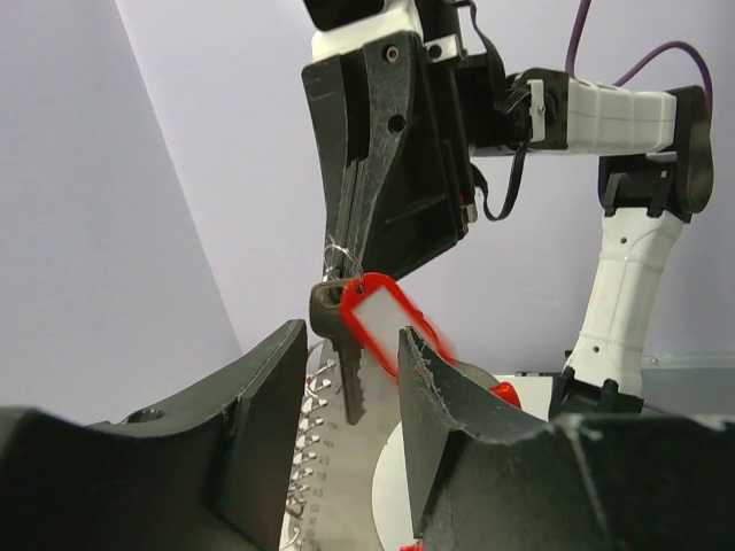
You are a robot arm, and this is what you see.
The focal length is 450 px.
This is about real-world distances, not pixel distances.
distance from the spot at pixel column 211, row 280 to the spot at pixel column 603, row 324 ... 33.5 inches
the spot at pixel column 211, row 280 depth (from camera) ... 41.9 inches
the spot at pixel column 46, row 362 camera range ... 28.3 inches
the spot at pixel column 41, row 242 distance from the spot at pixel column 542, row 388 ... 33.5 inches
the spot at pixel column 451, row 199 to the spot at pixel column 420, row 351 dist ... 4.7 inches
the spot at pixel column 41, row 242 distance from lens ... 28.5 inches
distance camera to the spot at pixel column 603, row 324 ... 18.6 inches
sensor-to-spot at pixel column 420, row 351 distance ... 4.5 inches
